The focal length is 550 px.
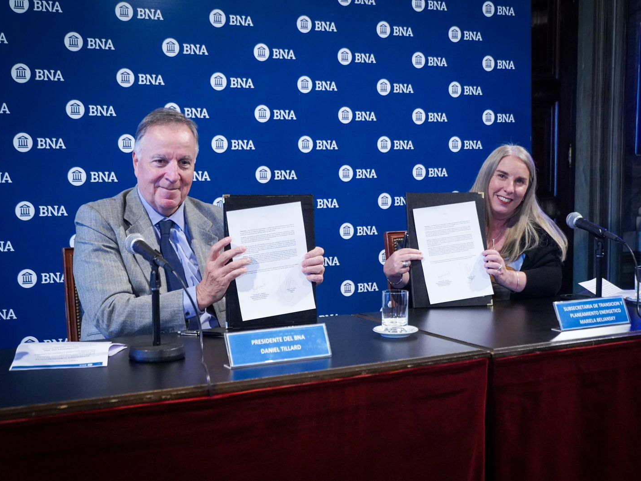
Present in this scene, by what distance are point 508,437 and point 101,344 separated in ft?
3.44

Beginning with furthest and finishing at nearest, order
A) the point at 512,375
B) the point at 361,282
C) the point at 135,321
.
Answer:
the point at 361,282 > the point at 135,321 > the point at 512,375

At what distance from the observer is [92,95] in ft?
10.2

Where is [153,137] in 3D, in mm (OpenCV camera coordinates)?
(-579, -356, 1905)

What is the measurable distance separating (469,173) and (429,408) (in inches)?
115

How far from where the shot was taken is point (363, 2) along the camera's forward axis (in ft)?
12.0

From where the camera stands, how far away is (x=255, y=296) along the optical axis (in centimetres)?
157

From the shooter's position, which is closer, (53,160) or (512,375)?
(512,375)

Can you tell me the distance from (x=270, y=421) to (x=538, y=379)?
70 centimetres

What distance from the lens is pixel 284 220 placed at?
162 centimetres

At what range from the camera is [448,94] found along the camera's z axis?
3.87 metres

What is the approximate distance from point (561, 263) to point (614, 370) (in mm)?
872

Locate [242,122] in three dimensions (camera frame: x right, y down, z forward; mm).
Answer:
(-479, -721, 3387)

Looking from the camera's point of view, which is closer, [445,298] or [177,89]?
[445,298]

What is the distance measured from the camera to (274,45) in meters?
3.44

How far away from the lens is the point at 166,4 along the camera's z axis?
322 centimetres

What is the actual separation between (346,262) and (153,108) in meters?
1.54

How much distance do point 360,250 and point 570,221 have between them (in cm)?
187

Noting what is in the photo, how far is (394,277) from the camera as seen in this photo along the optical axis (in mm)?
2036

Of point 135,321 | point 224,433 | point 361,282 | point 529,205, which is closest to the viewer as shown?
point 224,433

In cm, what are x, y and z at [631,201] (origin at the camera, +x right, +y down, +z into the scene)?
(231, -29, 412)

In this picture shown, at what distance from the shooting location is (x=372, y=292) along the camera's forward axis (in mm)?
3736

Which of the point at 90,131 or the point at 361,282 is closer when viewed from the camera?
the point at 90,131
